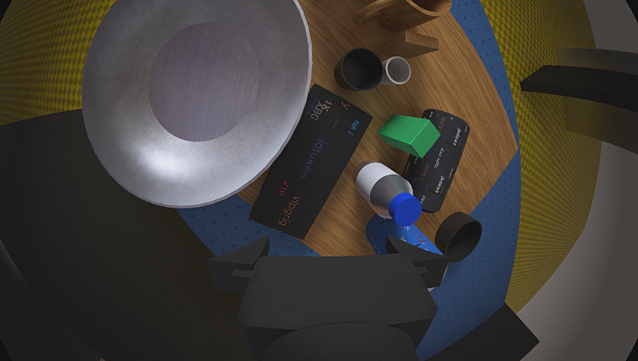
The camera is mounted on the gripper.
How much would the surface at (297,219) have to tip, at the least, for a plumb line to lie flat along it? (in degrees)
90
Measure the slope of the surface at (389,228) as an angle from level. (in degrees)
90
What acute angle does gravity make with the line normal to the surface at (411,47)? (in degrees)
88
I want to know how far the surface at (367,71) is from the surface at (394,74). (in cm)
3.6
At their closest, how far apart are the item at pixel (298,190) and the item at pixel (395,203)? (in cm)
2.3
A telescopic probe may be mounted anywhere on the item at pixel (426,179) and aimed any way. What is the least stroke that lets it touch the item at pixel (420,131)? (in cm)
1.0
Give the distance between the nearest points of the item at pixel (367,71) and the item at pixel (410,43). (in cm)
2.5
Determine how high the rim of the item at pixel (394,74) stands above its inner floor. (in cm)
3.8
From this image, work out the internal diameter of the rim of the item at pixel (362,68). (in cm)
4.4
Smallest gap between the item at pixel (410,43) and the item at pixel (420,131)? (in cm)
7.7
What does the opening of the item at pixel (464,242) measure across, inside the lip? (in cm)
8.4
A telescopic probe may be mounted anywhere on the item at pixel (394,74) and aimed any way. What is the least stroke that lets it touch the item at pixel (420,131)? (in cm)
3.7
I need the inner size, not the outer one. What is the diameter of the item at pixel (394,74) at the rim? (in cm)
2.8
